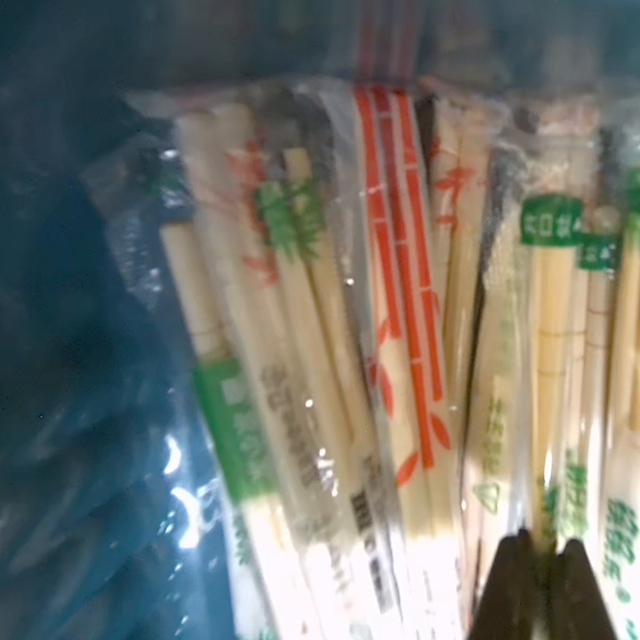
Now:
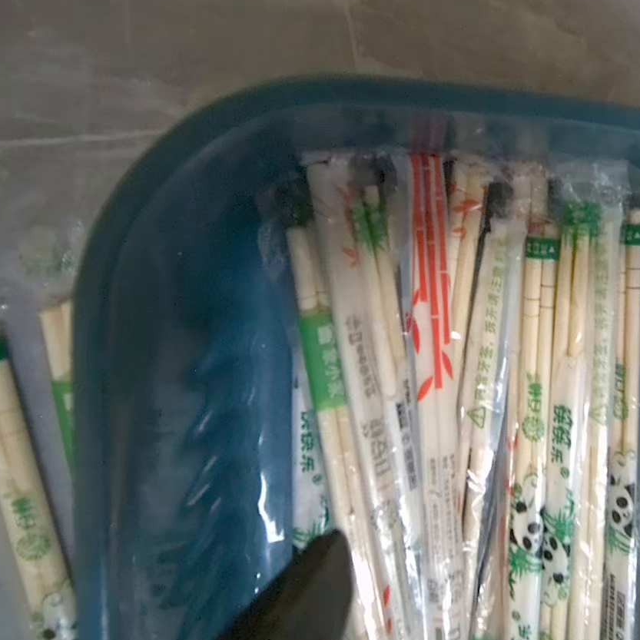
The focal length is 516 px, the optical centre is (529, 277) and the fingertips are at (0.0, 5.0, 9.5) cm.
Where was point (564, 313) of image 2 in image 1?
[626, 359]
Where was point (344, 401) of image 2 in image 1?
[274, 488]
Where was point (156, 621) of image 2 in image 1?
out of view
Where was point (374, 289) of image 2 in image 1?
[307, 320]
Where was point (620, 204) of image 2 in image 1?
out of view
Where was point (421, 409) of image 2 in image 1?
[401, 498]
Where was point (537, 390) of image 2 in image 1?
[581, 475]
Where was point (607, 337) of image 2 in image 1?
out of view
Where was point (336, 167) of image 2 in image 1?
[223, 119]
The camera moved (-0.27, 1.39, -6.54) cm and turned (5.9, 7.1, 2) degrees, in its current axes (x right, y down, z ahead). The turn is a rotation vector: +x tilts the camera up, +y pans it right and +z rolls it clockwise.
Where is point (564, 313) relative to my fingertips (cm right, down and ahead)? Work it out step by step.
Match in image 1: (626, 359)
Lens distortion: small
Without the rotation = (626, 359) rotated by (-5.9, -7.1, -2) degrees = (566, 410)
Disparity in y = 410 − 313 = 97 px
Pixels from centre = 410 − 277 = 133 px
Depth = (focal length × move down − pixels from centre × move ahead) / disparity = (516 × 1.39 − 133 × (-6.54)) / 97 = (717.24 − (-869.82)) / 97 = 1587.06 / 97 = 16.4 cm
Right of the camera = (x − centre x) × depth / focal length = (564 − 529) × 16.4 / 516 = 1.1 cm
Down from the camera = (y − centre y) × depth / focal length = (313 − 277) × 16.4 / 516 = 1.1 cm
Offset = (right, down, depth) − fingertips = (1.1, 1.1, 16.4) − (0.0, 5.0, 9.5) = (1.1, -3.9, 6.9) cm
Between the fingers? no
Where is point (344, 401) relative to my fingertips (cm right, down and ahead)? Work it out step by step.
Match in image 1: (274, 488)
Lens distortion: small
Without the rotation = (274, 488) rotated by (-5.9, -7.1, -2) degrees = (182, 584)
Disparity in y = 584 − 401 = 183 px
Pixels from centre = 584 − 277 = 307 px
Depth = (focal length × move down − pixels from centre × move ahead) / disparity = (516 × 1.39 − 307 × (-6.54)) / 183 = (717.24 − (-2007.78)) / 183 = 2725.02 / 183 = 14.9 cm
Right of the camera ≈ -5.4 cm
Down from the camera ≈ 3.4 cm
Offset = (right, down, depth) − fingertips = (-5.4, 3.4, 14.9) − (0.0, 5.0, 9.5) = (-5.4, -1.6, 5.4) cm
Between the fingers? no
